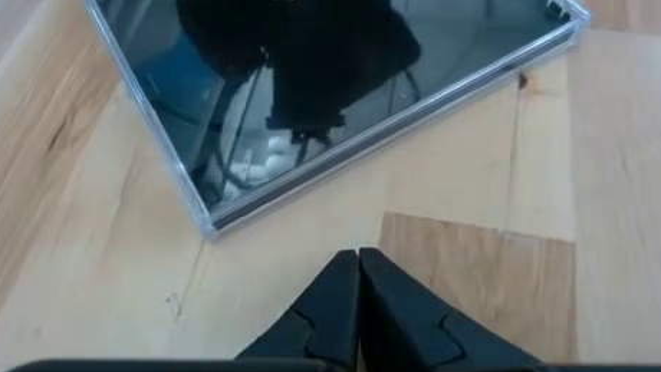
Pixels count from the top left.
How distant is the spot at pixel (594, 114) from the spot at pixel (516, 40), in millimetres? 28 mm
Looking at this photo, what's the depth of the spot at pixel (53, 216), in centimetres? 11.1 cm
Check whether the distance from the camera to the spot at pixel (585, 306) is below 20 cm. yep
